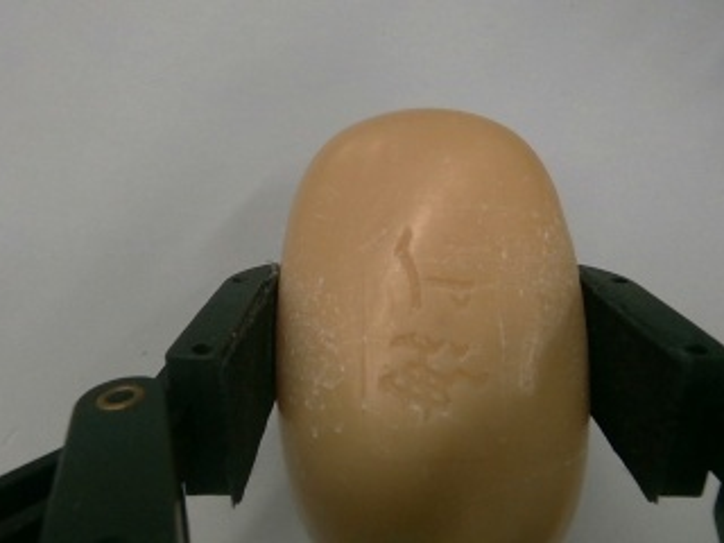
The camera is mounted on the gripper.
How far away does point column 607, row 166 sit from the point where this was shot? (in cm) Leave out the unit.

15.3

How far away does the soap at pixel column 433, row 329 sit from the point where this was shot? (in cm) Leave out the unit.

7.4

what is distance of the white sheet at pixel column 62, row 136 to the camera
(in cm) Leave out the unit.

16.6

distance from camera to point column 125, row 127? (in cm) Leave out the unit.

16.6

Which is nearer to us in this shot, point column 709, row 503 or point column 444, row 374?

point column 444, row 374

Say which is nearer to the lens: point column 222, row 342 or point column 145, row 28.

point column 222, row 342

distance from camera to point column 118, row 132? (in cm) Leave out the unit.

16.5

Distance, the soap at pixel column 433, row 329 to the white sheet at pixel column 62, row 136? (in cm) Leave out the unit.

15.4

